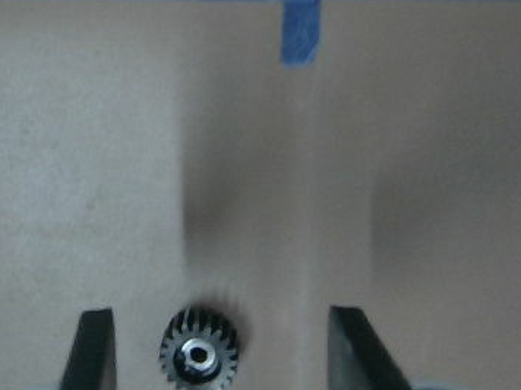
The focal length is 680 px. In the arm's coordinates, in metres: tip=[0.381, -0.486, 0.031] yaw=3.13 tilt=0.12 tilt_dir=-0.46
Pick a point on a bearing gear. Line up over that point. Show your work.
Bearing gear: pixel (201, 339)
Spot straight below the gripper: (224, 300)
Error right in the image ~ -0.006 m
Error up in the image ~ -0.009 m
Image right, in the arm's axes = (cos(yaw), sin(yaw)) = (cos(3.13), sin(3.13)) = (-1.000, 0.012)
Image up, in the arm's axes = (-sin(yaw), cos(yaw)) = (-0.012, -1.000)
Move = error right * image right + error up * image up = -0.006 * (-1.000, 0.012) + (-0.009) * (-0.012, -1.000) = (0.006, 0.009) m
New position = tip + move = (0.381, -0.486) + (0.006, 0.009) = (0.387, -0.477) m
Length of the move = sqrt(0.006**2 + 0.009**2) = 0.011 m
Lined up before the move (within 0.02 m)? 0.011 < 0.02, so yes
